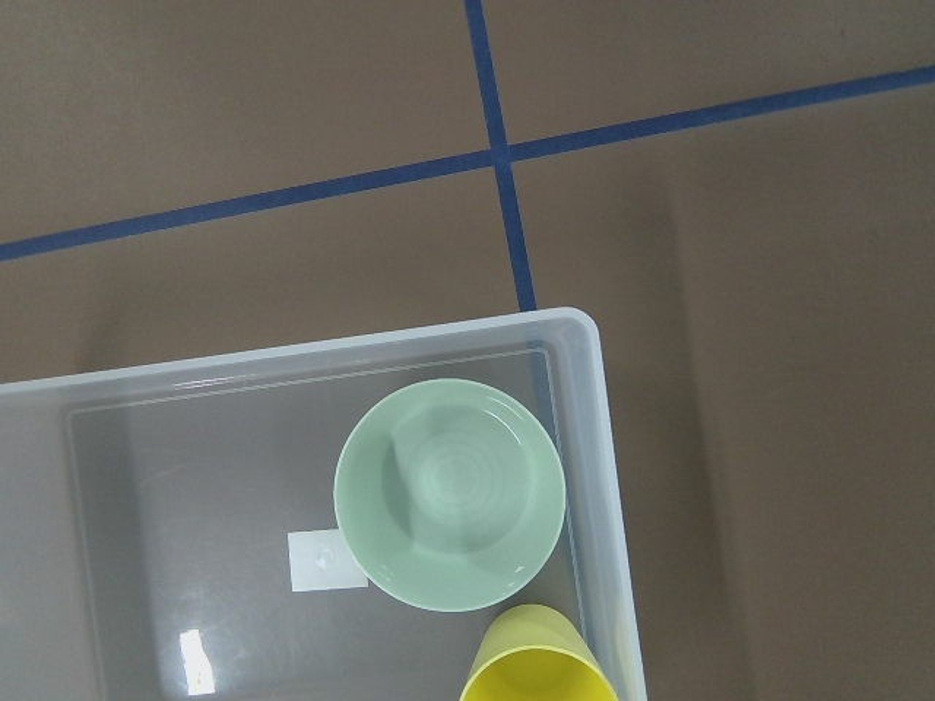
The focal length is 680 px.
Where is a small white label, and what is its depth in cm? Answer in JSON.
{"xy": [327, 560], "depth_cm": 39.7}
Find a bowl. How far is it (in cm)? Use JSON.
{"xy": [449, 494], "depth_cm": 38.8}
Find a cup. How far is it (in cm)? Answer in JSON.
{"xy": [538, 665], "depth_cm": 37.1}
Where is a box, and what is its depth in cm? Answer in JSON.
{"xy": [176, 466], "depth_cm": 40.1}
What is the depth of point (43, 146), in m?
0.41
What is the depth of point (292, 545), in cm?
39.8
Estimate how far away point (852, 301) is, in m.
0.39
